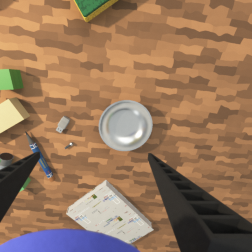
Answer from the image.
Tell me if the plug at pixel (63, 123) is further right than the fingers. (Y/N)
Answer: N.
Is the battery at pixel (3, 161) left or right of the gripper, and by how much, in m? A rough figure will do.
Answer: Left: 0.20 meters.
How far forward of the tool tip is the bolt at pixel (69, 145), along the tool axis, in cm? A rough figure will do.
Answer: About 17 centimeters.
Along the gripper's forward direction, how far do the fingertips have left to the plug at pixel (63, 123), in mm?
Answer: About 171 millimeters.
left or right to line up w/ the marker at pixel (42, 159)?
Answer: Left.
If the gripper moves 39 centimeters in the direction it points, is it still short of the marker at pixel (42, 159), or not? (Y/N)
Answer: N.
